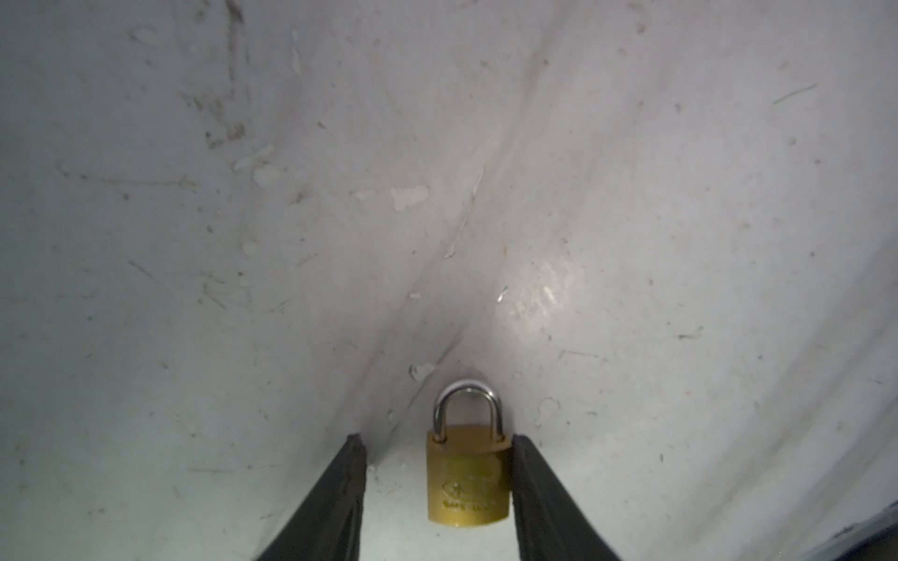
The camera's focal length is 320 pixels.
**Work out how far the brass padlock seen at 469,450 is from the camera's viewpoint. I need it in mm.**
88 millimetres

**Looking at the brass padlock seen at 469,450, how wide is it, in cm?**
2.3 centimetres

